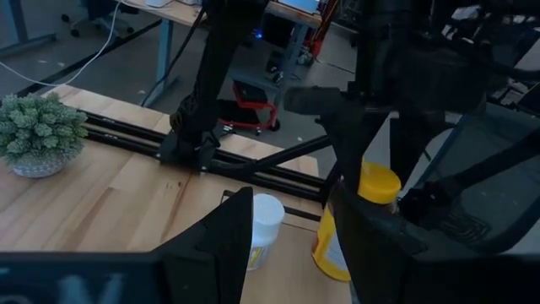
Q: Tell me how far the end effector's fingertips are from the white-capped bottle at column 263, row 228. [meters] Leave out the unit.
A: 0.197
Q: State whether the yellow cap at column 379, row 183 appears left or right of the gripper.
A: right
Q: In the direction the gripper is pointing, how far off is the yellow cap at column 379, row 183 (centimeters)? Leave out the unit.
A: 13.7
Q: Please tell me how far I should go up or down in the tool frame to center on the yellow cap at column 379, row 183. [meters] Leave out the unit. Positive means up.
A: -0.059
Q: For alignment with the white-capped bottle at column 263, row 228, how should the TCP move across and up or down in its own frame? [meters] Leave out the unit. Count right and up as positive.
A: (-0.020, -0.121)
